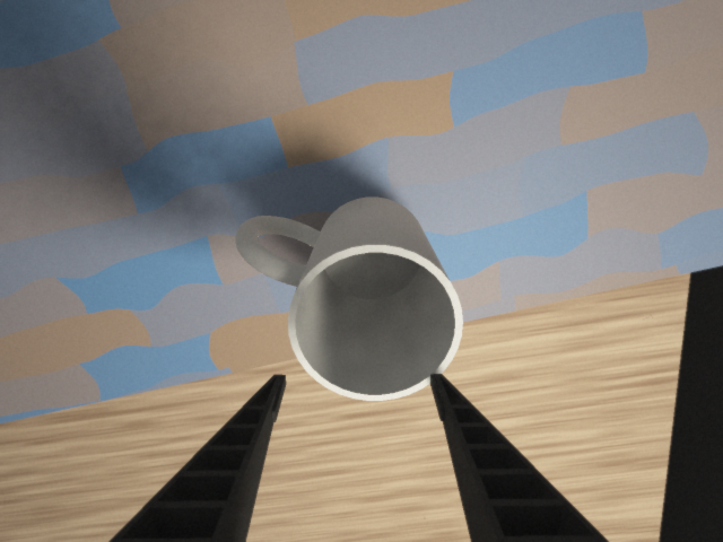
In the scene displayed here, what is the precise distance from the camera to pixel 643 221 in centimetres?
25.2

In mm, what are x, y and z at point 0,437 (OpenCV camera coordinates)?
(-285, 132, 319)

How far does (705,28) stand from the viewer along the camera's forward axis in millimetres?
215

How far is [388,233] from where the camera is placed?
0.168 m

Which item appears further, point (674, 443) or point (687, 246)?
point (674, 443)

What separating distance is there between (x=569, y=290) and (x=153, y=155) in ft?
0.909

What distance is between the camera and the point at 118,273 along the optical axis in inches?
10.54

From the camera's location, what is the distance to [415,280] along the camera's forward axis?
256mm

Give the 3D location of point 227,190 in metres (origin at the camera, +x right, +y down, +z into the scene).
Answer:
(-0.082, -0.050, 0.248)

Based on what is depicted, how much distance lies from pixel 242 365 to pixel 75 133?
178 millimetres

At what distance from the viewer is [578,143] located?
23.6cm

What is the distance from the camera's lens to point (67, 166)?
0.801 ft

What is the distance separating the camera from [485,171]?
24.2 centimetres

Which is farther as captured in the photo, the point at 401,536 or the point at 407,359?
the point at 401,536

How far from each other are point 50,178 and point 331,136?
17.5 centimetres

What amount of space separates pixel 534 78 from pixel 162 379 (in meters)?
0.315

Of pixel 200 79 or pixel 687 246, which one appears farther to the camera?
pixel 687 246

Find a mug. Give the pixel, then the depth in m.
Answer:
(364, 298), 0.267 m
